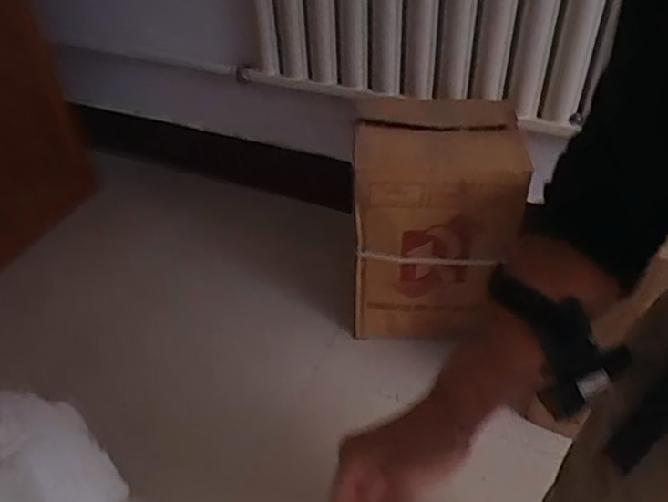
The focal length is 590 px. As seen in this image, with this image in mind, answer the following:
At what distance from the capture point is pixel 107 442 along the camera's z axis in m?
1.809

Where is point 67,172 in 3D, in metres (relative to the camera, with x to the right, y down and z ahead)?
(-0.741, -0.217, 1.632)

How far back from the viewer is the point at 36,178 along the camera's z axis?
1.577 meters

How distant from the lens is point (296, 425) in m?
1.774

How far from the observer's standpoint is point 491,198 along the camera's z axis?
1.229 metres

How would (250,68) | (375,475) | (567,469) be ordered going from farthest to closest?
(250,68) > (567,469) > (375,475)

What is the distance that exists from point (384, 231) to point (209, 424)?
3.193ft

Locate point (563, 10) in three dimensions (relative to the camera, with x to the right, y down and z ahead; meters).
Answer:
(0.125, -0.131, 0.319)

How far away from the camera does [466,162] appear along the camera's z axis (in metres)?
1.205

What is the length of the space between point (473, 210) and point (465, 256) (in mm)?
134

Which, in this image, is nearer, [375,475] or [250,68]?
[375,475]

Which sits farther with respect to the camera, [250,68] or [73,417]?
[250,68]

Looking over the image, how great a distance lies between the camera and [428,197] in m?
1.207

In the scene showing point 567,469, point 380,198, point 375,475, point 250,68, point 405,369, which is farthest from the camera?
point 250,68

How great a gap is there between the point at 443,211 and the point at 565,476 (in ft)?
1.935

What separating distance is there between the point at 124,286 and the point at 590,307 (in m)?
1.628

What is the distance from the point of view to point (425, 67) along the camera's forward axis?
5.328ft

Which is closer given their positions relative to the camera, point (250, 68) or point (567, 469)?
point (567, 469)

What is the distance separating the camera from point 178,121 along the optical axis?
197.9 centimetres

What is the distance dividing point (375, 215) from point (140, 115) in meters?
1.115

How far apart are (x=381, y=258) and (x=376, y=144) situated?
0.266 meters

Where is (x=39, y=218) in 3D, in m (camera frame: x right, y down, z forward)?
(-0.843, -0.093, 1.677)

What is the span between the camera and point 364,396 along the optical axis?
5.447ft
